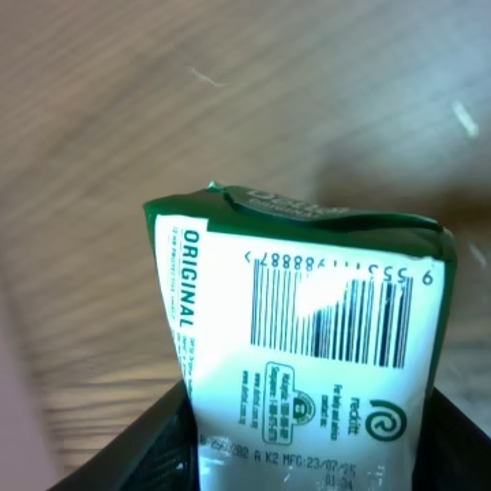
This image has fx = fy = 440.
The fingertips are 6.4 centimetres off the work surface.
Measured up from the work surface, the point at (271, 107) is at 0.0 centimetres.
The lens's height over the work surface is 14.4 centimetres.
